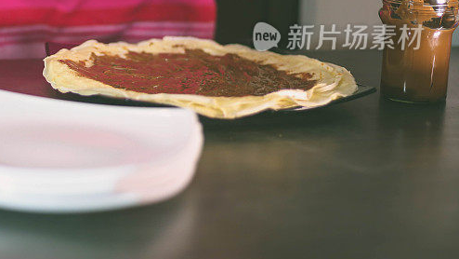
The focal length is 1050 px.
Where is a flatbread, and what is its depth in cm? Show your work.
Pixel: (203, 103)
Edges: (44, 67), (356, 87)
Apparent size = √((356 − 44)² + (87 − 67)²) = 313 px
True size ≈ 29.0 cm
Distance from the camera = focal length × true size ÷ apparent size = 1050 × 29.0 ÷ 313 = 97.3 cm
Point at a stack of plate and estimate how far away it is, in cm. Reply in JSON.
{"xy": [53, 152], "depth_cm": 78.3}
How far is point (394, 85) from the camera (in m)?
0.997
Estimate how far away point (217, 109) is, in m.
0.897
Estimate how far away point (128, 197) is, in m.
0.711
